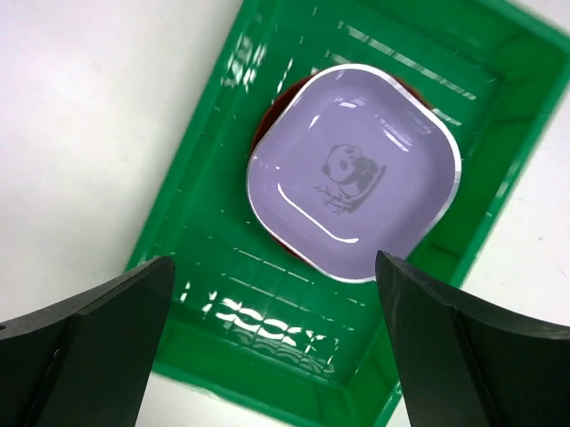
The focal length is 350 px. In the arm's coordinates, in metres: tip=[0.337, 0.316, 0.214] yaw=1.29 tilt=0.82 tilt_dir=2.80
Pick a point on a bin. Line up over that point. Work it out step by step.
Bin: pixel (191, 179)
Where the gripper would land: (270, 233)
Offset right in the image ≈ -0.062 m
Offset up in the image ≈ 0.042 m
Image right, in the arm's axes = (cos(yaw), sin(yaw)) = (cos(1.29), sin(1.29)) = (0.277, 0.961)
Image up, in the arm's axes = (-sin(yaw), cos(yaw)) = (-0.961, 0.277)
Move = offset right × image right + offset up × image up = -0.062 × (0.277, 0.961) + 0.042 × (-0.961, 0.277) = (-0.058, -0.048) m
New position = tip + move = (0.337, 0.316) + (-0.058, -0.048) = (0.279, 0.268) m
Length of the move = √((-0.058)² + (-0.048)²) = 0.075 m
Lined up before moving (within 0.02 m)? 0.075 ≥ 0.02, so no
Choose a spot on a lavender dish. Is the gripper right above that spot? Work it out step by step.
Lavender dish: pixel (356, 200)
Where the gripper would land: (270, 233)
Offset right in the image ≈ 0.072 m
Offset up in the image ≈ 0.023 m
Image right, in the arm's axes = (cos(yaw), sin(yaw)) = (cos(1.29), sin(1.29)) = (0.277, 0.961)
Image up, in the arm's axes = (-sin(yaw), cos(yaw)) = (-0.961, 0.277)
Move = offset right × image right + offset up × image up = 0.072 × (0.277, 0.961) + 0.023 × (-0.961, 0.277) = (-0.002, 0.076) m
New position = tip + move = (0.337, 0.316) + (-0.002, 0.076) = (0.335, 0.392) m
Length of the move = √((-0.002)² + 0.076²) = 0.076 m
Lined up (within 0.02 m)? 0.076 ≥ 0.02, so no
